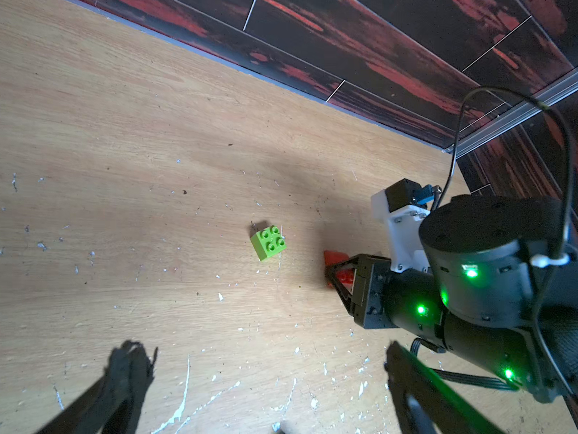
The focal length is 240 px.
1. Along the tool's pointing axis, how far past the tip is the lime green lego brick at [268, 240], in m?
approximately 0.195 m
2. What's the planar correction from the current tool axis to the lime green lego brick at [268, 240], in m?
right 0.007 m / down 0.069 m
